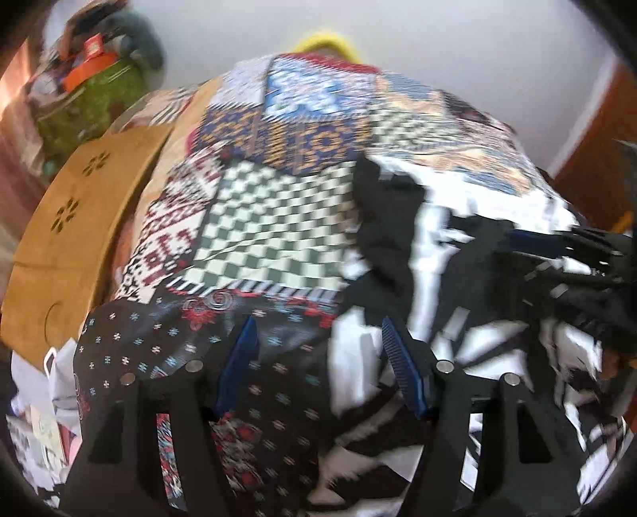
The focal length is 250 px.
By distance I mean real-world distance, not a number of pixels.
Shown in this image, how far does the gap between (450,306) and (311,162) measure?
27.0 cm

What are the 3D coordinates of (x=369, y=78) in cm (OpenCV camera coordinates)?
(11.0, -39.4, 42.7)

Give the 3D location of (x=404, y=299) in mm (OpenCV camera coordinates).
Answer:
(56, 28, 153)

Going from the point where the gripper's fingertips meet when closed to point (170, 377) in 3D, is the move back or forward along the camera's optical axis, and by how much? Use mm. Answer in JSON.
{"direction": "back", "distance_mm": 64}

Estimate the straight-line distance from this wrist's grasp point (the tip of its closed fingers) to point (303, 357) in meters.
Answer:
0.038

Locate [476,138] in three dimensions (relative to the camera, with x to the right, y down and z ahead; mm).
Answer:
(339, -254, 402)

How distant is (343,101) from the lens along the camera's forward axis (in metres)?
0.364

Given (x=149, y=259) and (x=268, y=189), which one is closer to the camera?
(x=149, y=259)

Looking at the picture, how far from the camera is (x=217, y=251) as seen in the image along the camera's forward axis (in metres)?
0.231

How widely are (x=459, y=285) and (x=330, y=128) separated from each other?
0.308m

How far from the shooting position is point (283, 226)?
26.0 centimetres

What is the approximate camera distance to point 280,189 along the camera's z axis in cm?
30.1

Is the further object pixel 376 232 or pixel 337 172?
pixel 337 172

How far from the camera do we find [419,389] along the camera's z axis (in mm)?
65

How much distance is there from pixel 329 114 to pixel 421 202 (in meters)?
0.260

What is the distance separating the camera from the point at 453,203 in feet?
0.658

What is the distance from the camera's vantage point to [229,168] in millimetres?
279

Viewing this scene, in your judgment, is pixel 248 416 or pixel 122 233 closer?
pixel 248 416

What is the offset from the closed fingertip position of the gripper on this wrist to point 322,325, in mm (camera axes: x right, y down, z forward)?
(2, 13, 34)

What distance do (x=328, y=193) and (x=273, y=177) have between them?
0.259ft

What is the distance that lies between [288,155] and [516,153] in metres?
0.537

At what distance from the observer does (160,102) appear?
492mm

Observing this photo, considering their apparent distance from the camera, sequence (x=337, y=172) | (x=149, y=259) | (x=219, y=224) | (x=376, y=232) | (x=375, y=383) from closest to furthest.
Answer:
(x=375, y=383) < (x=376, y=232) < (x=149, y=259) < (x=219, y=224) < (x=337, y=172)

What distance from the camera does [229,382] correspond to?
71 mm

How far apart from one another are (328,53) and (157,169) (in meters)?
1.094

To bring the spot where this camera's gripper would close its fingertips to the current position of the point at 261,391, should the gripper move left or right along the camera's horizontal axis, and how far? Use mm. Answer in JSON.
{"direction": "left", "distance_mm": 37}

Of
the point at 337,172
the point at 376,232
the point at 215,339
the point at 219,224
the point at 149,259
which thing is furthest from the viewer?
the point at 337,172
